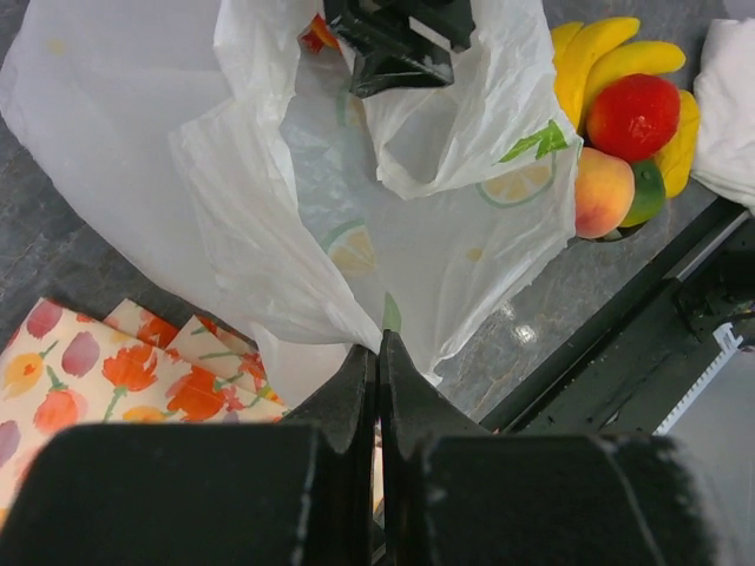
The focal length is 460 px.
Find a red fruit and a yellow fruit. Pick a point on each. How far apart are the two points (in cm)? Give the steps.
Red fruit: pixel (632, 117), depth ≈ 39.3 cm
Yellow fruit: pixel (675, 159), depth ≈ 47.2 cm
Offset in the image plane ≈ 8.8 cm
Depth offset = 47.2 − 39.3 = 7.9 cm
Straight-line distance = √(offset in the image plane² + depth offset²) = √(8.8² + 7.9²) = 11.8 cm
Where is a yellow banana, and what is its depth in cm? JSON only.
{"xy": [598, 38], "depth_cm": 41.4}
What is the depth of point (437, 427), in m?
0.078
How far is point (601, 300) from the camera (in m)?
0.501
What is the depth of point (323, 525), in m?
0.043
